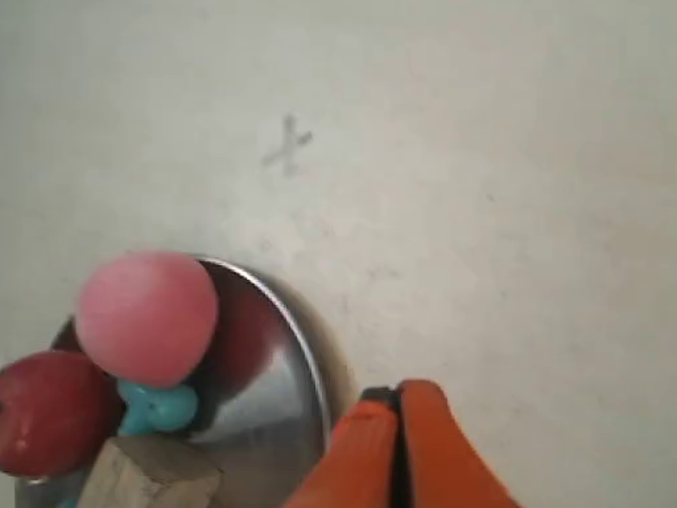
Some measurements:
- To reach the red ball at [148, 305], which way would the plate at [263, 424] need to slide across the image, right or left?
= left
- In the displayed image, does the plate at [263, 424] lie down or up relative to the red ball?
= down
